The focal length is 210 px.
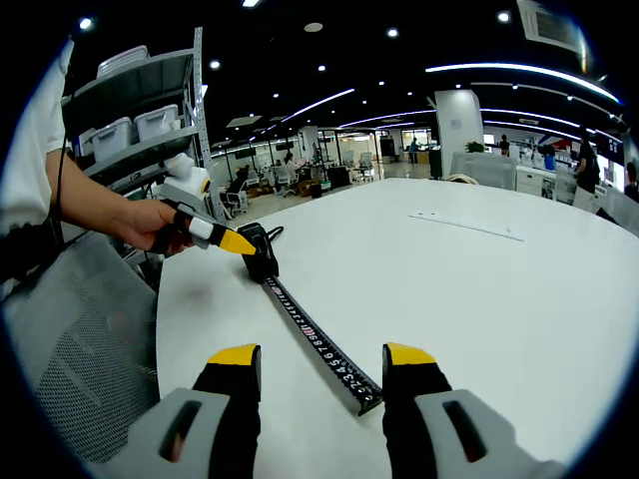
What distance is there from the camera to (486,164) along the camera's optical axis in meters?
0.828

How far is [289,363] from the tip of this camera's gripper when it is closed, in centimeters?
8.0

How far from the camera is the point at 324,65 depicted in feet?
8.198

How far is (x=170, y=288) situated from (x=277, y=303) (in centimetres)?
26.6

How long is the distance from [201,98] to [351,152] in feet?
15.907

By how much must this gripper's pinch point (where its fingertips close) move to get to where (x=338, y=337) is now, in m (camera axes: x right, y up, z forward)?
(0.013, -0.030, 0.076)

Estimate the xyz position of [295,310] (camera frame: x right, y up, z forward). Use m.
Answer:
(-0.032, -0.074, 0.236)

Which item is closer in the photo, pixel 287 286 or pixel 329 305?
pixel 329 305

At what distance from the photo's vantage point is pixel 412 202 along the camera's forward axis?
2.000ft

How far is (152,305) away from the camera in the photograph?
303 millimetres

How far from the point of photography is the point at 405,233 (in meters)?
0.406

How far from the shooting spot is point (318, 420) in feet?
0.397

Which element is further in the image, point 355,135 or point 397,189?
point 355,135

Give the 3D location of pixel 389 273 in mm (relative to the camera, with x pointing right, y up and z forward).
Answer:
(95, -38, 289)

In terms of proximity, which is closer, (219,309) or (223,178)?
(219,309)

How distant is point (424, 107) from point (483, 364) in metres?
6.446

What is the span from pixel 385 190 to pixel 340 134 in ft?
16.980

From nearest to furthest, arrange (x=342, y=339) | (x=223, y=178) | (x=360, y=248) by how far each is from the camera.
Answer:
(x=342, y=339), (x=360, y=248), (x=223, y=178)

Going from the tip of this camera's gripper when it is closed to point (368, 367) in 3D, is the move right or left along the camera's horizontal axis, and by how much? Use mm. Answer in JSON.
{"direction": "right", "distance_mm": 37}

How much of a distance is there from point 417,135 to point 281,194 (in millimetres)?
4089

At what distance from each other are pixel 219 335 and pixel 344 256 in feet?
0.767

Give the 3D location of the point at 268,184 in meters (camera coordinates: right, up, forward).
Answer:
(-1.437, 1.663, 5.287)

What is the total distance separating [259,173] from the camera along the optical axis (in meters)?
5.222

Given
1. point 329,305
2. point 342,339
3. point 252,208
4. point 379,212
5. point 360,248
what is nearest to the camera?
point 342,339

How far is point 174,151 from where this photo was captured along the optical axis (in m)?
1.098

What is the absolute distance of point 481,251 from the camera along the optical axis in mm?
285

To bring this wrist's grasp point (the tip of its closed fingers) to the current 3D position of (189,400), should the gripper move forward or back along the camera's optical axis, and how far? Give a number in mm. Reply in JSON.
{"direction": "back", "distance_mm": 79}
